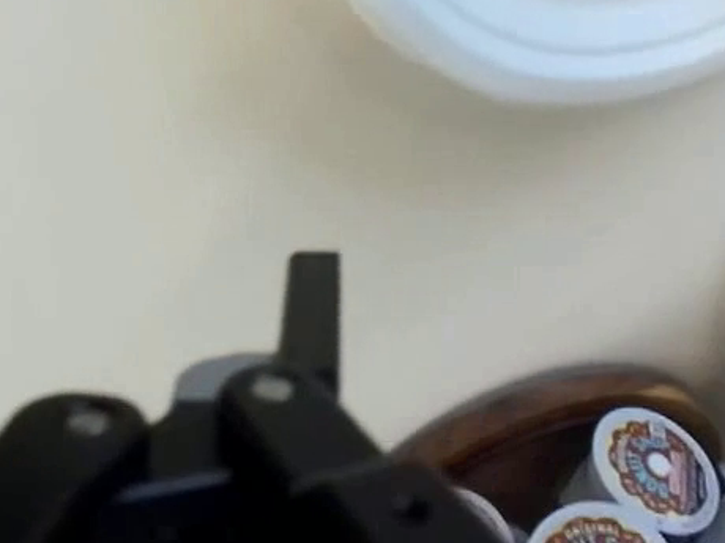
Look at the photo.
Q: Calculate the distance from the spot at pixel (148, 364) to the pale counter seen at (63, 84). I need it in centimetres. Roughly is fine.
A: 11
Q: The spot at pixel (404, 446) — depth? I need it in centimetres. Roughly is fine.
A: 44
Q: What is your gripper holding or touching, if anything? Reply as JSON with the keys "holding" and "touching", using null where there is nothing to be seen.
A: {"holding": null, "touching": null}
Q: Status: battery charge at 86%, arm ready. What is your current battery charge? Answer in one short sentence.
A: My battery charge is at 86%.
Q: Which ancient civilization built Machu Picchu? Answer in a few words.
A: The Inca
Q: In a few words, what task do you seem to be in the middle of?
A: Possibly handling coffee pods
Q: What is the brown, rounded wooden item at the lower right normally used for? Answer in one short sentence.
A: It is normally used for holding or serving small items.
